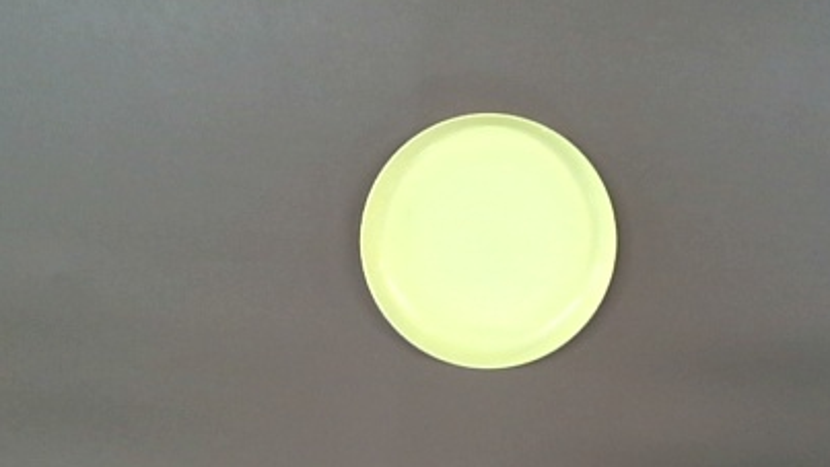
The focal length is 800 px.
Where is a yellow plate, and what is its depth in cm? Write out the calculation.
Location: (487, 223)
Endpoints: (361, 240), (614, 240)
Span in pixels = 614 - 361 = 253 px
Actual span ≈ 18.4 cm
Depth = focal length · actual span / span in pixels = 800 · 18.4 / 253 = 58.2 cm
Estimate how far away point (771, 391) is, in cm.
60.5
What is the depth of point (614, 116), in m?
0.56
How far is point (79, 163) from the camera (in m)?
0.59
